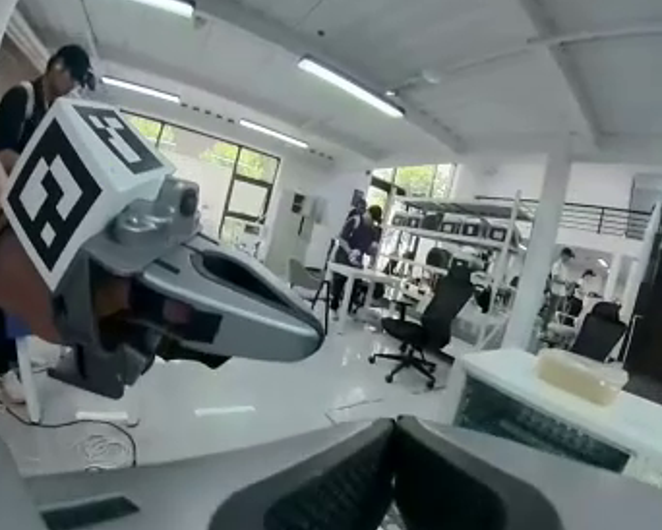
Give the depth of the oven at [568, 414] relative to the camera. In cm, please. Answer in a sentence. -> The depth of the oven at [568, 414] is 32.7 centimetres.
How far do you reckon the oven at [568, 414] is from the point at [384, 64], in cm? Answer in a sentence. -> The estimated distance from the point at [384, 64] to the oven at [568, 414] is 324.9 centimetres.
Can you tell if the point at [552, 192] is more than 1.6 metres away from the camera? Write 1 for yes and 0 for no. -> 1
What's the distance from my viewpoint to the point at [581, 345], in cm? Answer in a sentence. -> From the viewpoint of this photo, the point at [581, 345] is 202.0 centimetres away.
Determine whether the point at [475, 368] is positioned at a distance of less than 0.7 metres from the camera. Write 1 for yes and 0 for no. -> 1
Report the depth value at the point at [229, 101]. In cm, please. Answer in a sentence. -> The estimated depth of the point at [229, 101] from the camera is 424.3 centimetres.
